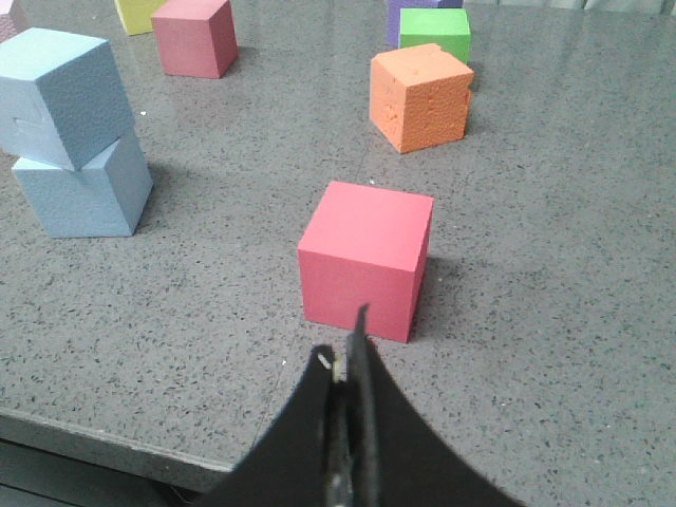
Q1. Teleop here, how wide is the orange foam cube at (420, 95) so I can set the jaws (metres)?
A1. 0.08

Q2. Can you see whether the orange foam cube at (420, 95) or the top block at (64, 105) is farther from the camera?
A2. orange foam cube

